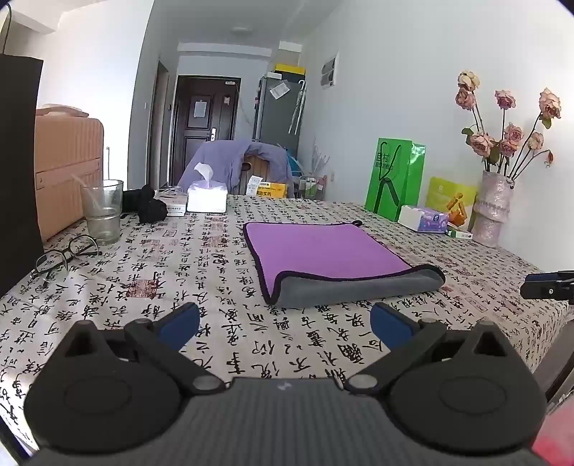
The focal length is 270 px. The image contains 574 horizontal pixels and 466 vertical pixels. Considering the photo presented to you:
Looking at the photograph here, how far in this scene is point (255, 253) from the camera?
0.452 m

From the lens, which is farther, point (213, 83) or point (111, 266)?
point (213, 83)

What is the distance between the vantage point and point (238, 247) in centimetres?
48.1

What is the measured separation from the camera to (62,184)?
14.74 inches

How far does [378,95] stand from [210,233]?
1.567 m

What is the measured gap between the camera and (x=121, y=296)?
282 millimetres

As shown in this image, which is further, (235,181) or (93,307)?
(235,181)

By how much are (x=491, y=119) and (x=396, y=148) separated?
0.432 meters

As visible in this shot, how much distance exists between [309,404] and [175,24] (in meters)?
4.605

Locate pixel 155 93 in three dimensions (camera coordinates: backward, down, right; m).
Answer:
(-3.402, -2.285, -2.048)

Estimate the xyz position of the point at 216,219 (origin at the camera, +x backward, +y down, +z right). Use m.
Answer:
(-0.624, -0.047, -0.164)

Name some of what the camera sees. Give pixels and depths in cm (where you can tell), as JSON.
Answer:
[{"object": "green bag", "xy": [395, 179], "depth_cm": 82.9}, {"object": "glass", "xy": [102, 212]}, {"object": "purple towel", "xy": [323, 251], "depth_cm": 50.1}, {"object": "tissue box", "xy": [207, 195], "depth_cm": 65.1}, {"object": "tablecloth", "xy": [179, 287], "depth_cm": 32.5}]

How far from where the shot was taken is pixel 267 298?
331 mm

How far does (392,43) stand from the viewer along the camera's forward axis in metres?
1.270

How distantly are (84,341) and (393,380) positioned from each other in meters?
0.099

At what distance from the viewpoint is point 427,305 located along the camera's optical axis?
1.151ft

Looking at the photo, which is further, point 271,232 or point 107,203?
point 271,232

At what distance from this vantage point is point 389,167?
0.852 metres
